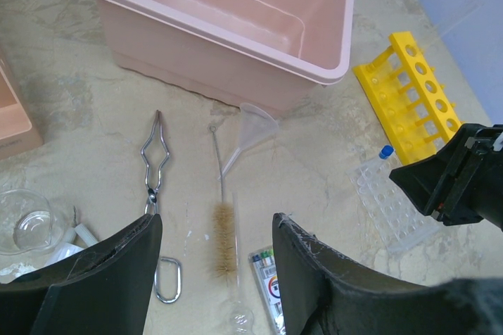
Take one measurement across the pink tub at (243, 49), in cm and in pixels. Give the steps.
True span ≈ 28.4 cm
Edge pixels: (113, 56), (348, 56)
Span in pixels = 348 − 113 = 235 px
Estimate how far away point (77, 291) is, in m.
0.067
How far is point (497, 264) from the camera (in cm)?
48.3
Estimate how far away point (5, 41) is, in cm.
37.7
